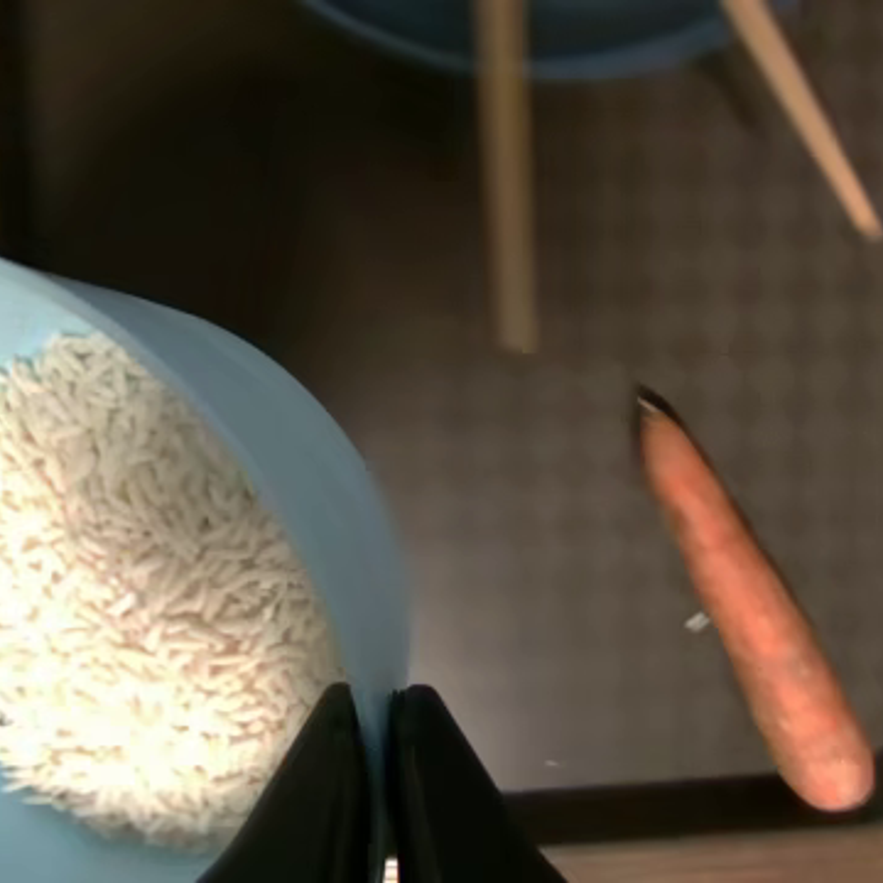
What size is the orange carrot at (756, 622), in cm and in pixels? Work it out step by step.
Actual span ≈ 13.5 cm
Endpoints: (641, 393), (849, 808)
Span in pixels = sqrt((849 - 641)^2 + (808 - 393)^2) = 464 px
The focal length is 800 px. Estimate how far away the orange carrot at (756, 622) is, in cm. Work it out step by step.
Distance = focal length * actual span / span in pixels = 800 * 13.5 / 464 = 23.3 cm
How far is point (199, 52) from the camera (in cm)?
22.3
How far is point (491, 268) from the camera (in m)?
0.23
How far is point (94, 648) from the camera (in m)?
0.12
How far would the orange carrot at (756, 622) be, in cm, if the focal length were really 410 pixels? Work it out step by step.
Distance = focal length * actual span / span in pixels = 410 * 13.5 / 464 = 11.9 cm
